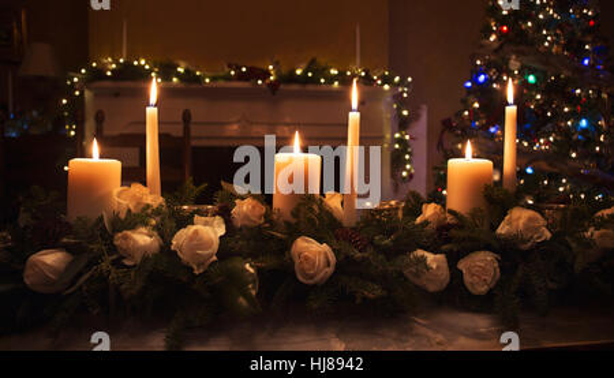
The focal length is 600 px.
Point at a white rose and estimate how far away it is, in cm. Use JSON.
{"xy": [524, 227], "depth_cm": 92.7}
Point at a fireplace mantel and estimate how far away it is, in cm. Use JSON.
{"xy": [249, 115], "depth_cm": 282.6}
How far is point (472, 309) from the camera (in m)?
0.931
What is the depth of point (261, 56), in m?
3.083
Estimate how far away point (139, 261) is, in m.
0.872
